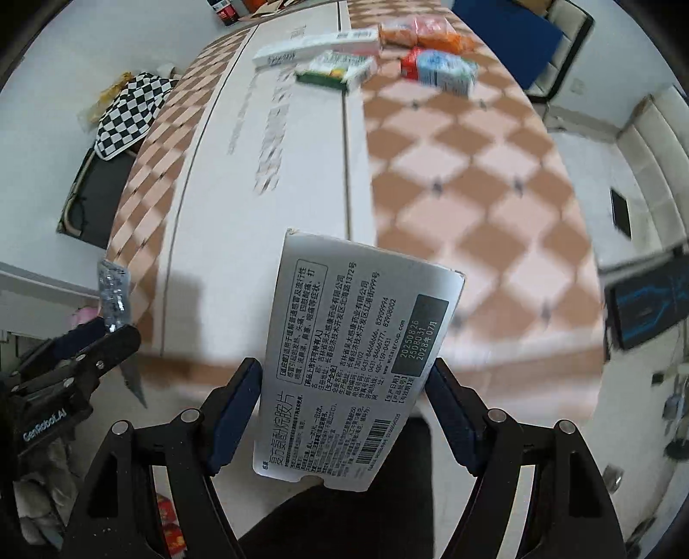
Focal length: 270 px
[request] is the point at 393,409 nearer to camera compared to the point at 195,99
(Y/N)
[reply] Y
[request] Determine whether the point at 238,391 or the point at 262,102 is closer to the camera.
[reply] The point at 238,391
[request] Relative to the camera, is the point at 492,182 farther off than the point at 337,477? (Y/N)
[reply] Y
